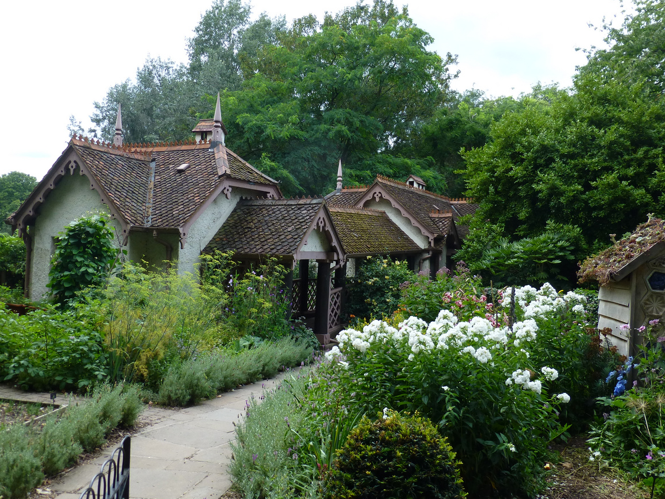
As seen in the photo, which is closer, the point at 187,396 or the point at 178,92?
the point at 187,396

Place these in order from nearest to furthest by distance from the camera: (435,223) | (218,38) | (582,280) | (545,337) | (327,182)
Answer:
(545,337), (582,280), (435,223), (327,182), (218,38)

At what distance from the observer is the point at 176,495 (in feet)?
15.1

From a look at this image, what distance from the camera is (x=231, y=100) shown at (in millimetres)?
30021

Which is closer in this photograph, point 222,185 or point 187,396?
point 187,396

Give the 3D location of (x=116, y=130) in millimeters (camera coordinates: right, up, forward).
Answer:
(-7073, 3898, 17356)

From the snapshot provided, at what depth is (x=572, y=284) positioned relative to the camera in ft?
50.9

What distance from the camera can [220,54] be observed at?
39.9 m

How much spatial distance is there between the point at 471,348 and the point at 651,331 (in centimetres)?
314

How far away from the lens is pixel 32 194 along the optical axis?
1382 centimetres

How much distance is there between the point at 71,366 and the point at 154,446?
2.27 metres

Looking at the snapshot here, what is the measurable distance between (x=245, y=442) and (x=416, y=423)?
6.66 ft

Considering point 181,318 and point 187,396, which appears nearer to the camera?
point 187,396

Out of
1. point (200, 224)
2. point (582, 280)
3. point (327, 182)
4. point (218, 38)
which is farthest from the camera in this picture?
point (218, 38)

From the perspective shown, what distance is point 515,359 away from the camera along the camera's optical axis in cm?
485

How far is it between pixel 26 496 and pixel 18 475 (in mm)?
196

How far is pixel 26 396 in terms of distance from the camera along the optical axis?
21.8 ft

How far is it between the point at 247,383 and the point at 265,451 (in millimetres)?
4619

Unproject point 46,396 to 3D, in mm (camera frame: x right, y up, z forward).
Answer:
(-3643, -1871, 6736)

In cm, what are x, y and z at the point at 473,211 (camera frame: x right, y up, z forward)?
(705, 191, 2717)

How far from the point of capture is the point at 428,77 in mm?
32906

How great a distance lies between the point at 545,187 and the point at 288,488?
1352 centimetres

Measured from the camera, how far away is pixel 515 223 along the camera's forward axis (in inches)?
677
